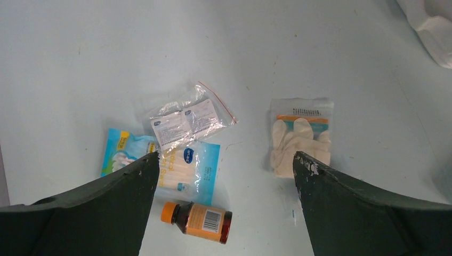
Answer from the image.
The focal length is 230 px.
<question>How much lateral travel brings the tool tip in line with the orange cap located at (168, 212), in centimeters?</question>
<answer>8.2 cm to the left, approximately.</answer>
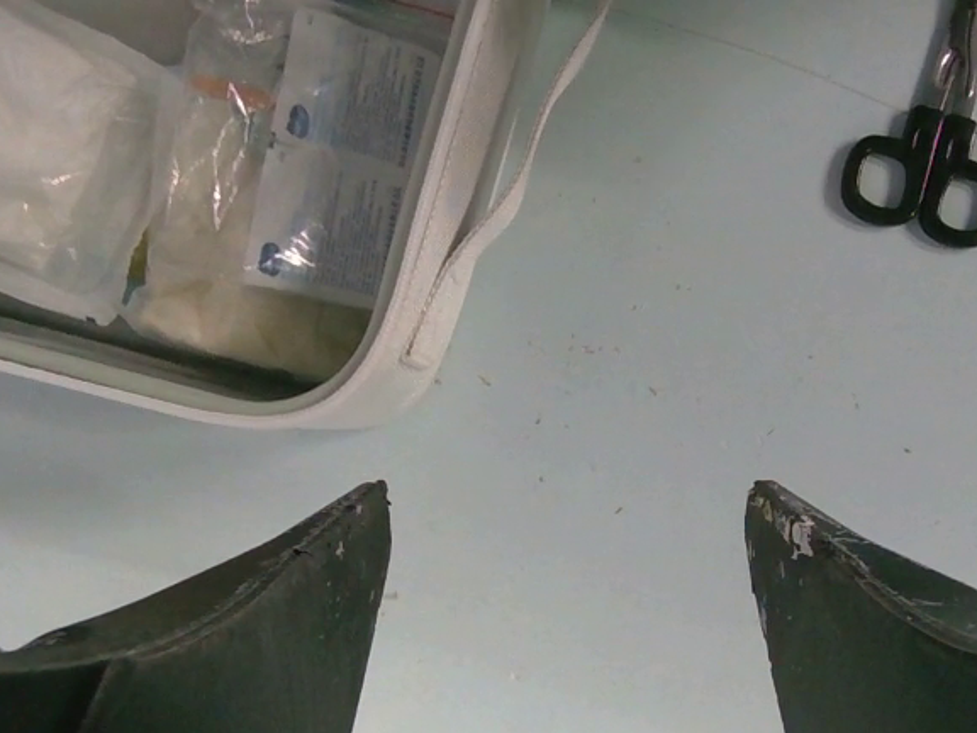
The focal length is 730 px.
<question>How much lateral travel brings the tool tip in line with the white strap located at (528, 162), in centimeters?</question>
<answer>1.2 cm to the left, approximately.</answer>
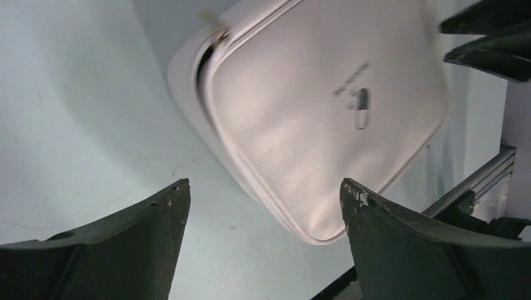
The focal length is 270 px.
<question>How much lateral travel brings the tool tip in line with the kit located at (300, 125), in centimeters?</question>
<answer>3.1 cm to the right, approximately.</answer>
